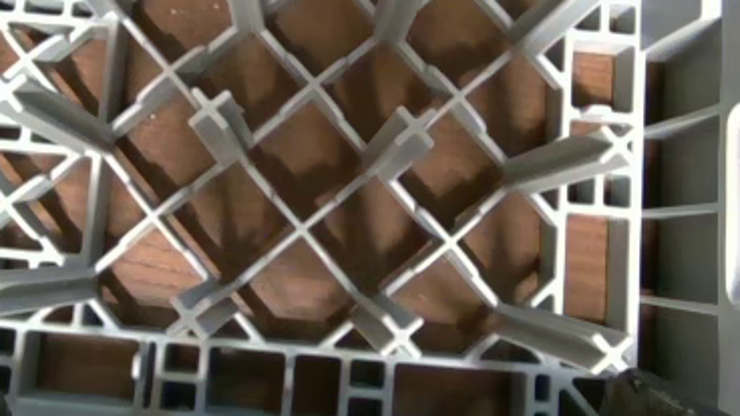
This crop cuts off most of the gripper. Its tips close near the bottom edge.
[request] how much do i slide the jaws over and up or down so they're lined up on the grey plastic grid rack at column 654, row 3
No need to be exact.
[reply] About 13 cm right and 2 cm up.
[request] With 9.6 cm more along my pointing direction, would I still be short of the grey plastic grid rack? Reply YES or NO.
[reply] YES
